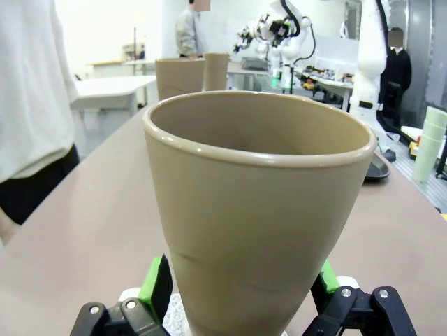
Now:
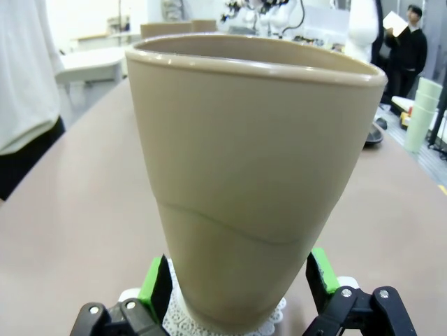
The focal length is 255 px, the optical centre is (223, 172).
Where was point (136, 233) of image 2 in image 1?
[146, 266]
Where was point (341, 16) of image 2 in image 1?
[351, 45]
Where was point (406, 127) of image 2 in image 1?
[414, 157]
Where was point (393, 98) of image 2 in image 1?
[402, 128]
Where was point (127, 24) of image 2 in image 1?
[142, 51]
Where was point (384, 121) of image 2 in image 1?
[393, 152]
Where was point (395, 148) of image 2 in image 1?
[402, 182]
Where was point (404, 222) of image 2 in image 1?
[406, 258]
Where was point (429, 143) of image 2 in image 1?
[437, 173]
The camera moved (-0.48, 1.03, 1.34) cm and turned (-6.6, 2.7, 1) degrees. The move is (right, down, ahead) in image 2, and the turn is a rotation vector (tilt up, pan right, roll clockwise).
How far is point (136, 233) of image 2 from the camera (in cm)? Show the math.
In image 1: (146, 266)
Lens distortion: too large to triangulate
Depth by eye ~ 21.2 cm
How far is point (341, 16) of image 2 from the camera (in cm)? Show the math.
In image 1: (351, 45)
Lens distortion: too large to triangulate
Depth by eye ~ 183.4 cm
